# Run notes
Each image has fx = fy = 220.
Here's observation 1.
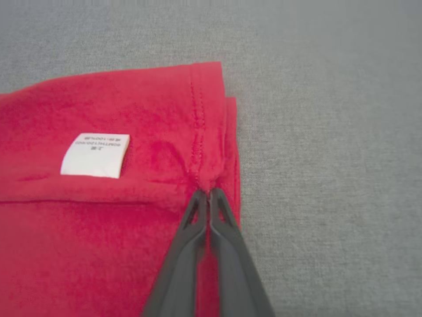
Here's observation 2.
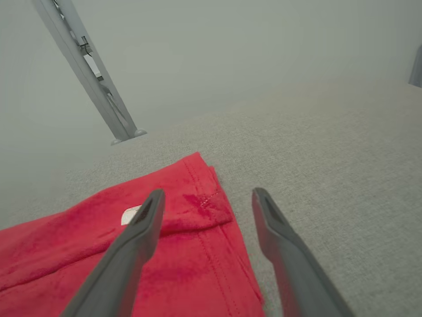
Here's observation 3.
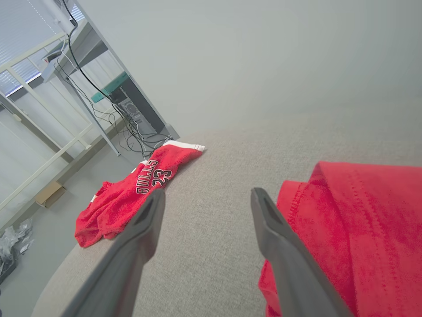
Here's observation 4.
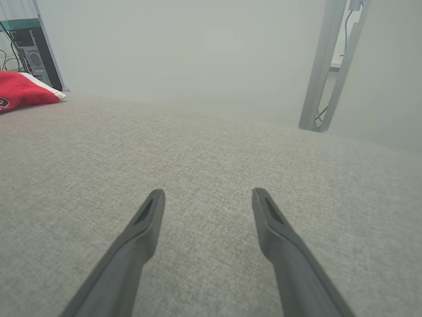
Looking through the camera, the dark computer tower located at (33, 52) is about 1.185 m away.
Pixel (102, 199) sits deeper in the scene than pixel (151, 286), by 0.050 m.
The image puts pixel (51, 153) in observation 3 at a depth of 1.957 m.
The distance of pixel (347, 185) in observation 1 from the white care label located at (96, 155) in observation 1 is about 0.129 m.
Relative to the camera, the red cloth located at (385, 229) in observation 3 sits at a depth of 0.100 m.
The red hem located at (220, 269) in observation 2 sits 0.129 m from the camera.
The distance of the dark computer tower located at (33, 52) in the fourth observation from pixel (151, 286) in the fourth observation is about 1.594 m.
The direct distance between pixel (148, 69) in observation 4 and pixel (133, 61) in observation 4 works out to 0.062 m.
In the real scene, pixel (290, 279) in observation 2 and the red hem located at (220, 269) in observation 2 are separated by 0.078 m, point to point.
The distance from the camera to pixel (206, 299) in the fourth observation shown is 0.075 m.
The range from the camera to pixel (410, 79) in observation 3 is 0.474 m.
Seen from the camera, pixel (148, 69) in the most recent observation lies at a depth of 0.701 m.
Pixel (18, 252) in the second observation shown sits 0.161 m from the camera.
